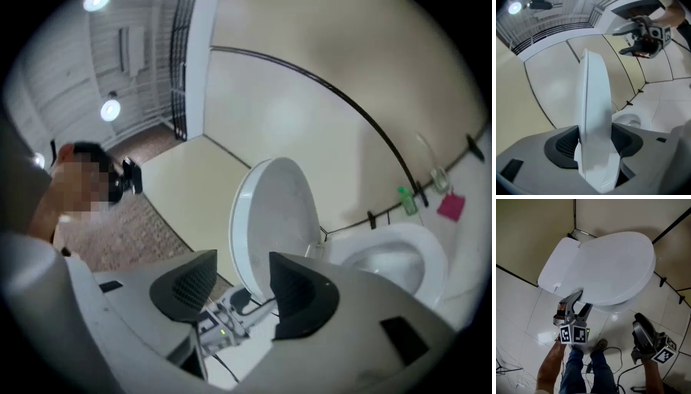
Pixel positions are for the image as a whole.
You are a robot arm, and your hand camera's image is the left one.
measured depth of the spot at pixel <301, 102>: 52.8 centimeters
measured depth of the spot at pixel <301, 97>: 51.0 centimeters
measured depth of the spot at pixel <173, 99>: 213.3 centimeters
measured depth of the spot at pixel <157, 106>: 298.4 centimeters
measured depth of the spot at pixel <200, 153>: 105.3 centimeters
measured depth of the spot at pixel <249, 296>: 24.0 centimeters
